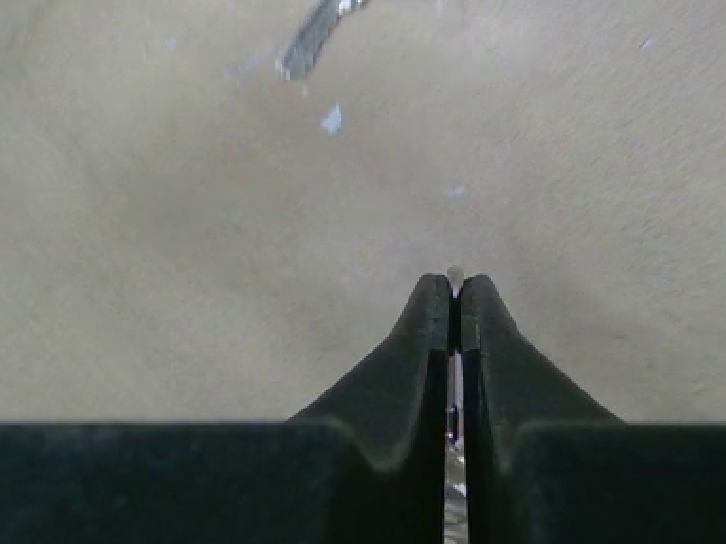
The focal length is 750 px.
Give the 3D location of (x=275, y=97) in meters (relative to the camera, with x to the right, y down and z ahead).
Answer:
(-0.023, -0.047, 0.201)

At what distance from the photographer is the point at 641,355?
17.3 centimetres

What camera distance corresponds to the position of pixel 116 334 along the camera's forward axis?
232 millimetres

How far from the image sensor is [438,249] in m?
0.189

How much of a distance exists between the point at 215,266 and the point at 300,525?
0.186m

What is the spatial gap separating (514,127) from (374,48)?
42mm

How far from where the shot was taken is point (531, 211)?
0.585ft

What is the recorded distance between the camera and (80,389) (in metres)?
0.240

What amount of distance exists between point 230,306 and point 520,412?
0.475 ft

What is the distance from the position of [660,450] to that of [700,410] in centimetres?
15.4

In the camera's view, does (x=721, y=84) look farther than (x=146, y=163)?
No

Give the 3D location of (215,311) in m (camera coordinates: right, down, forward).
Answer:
(-0.041, 0.011, 0.218)

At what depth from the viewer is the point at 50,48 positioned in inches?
8.93

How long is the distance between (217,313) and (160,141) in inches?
2.02

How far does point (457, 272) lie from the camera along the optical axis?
188 millimetres

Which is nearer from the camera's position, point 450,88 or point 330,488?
point 330,488

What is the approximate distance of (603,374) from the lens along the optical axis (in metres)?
0.177

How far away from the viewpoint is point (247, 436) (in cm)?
3.6

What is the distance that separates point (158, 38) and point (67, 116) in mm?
38

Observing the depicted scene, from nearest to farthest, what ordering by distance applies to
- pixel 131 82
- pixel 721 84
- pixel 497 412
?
pixel 497 412
pixel 721 84
pixel 131 82

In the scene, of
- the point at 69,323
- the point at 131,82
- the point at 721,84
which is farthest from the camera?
the point at 69,323

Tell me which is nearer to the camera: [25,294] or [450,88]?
[450,88]

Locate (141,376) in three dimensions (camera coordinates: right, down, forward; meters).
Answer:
(-0.064, 0.030, 0.231)
